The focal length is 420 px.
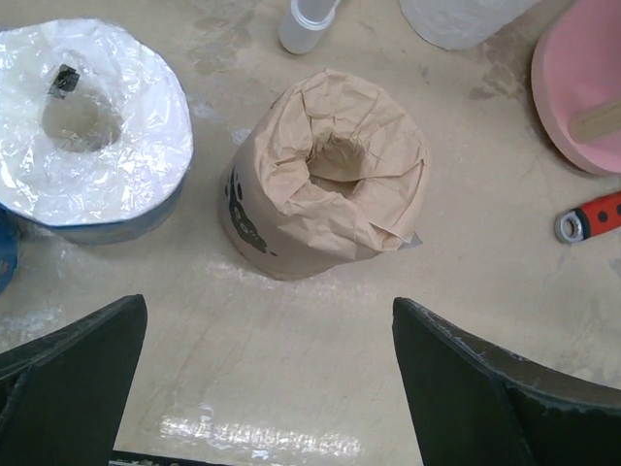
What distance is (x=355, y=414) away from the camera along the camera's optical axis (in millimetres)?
345

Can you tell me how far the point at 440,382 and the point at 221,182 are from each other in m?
0.252

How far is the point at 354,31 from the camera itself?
1.266 feet

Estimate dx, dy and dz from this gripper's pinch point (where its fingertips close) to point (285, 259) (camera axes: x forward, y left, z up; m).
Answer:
(0.115, 0.001, 0.008)

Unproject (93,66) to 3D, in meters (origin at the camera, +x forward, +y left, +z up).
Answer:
(0.202, 0.108, 0.083)

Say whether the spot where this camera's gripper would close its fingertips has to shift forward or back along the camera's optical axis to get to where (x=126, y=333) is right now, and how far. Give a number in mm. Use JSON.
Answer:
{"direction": "back", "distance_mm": 22}

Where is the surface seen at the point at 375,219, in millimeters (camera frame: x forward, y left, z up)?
(230, -35, 7)

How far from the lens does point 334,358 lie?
34.4 centimetres

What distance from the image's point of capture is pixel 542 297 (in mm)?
426

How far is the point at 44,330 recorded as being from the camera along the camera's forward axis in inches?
10.78

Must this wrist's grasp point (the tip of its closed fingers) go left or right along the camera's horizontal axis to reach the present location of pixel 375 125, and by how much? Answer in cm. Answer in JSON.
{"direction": "right", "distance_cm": 5.2}

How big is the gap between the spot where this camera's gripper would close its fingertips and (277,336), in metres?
0.191

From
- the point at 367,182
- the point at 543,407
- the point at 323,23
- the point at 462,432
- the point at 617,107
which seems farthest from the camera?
the point at 617,107

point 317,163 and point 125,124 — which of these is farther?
point 317,163

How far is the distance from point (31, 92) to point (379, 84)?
286 millimetres

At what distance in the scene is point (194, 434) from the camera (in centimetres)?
30.0

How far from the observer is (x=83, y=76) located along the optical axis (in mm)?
201

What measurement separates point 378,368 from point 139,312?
0.860ft

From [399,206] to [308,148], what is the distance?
6.0 centimetres

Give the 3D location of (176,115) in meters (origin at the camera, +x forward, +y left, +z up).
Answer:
(0.217, 0.071, 0.062)

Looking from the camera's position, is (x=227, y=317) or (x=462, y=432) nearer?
(x=462, y=432)

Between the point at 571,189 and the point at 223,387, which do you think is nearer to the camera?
the point at 223,387

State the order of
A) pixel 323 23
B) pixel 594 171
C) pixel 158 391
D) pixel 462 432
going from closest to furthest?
pixel 462 432
pixel 158 391
pixel 323 23
pixel 594 171

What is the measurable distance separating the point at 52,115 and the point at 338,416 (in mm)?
291

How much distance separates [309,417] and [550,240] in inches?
11.89

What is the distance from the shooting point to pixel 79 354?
95 mm

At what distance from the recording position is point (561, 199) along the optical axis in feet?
1.475
